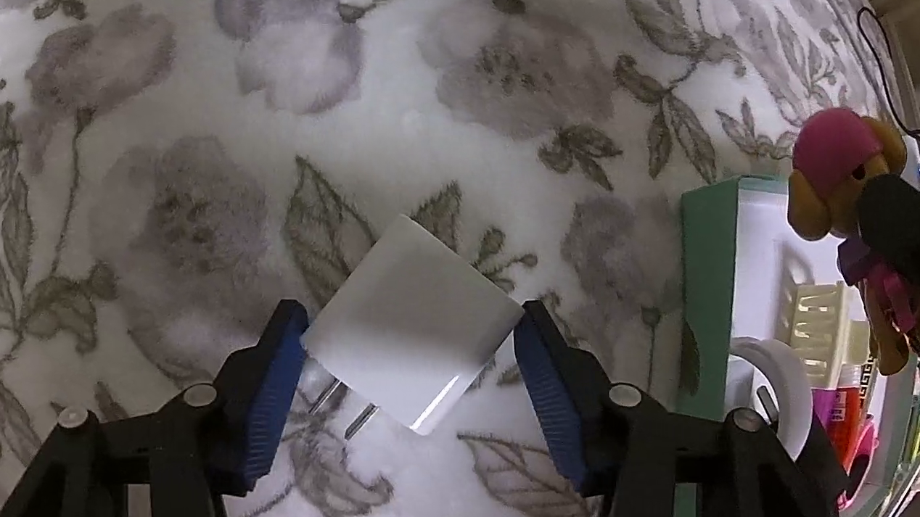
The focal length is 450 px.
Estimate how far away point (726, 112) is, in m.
0.17
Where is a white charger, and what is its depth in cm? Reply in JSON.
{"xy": [411, 328], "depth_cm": 10.0}
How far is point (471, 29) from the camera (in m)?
0.15
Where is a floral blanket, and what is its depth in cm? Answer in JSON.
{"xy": [181, 14], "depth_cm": 13.7}
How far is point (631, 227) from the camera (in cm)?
14.9
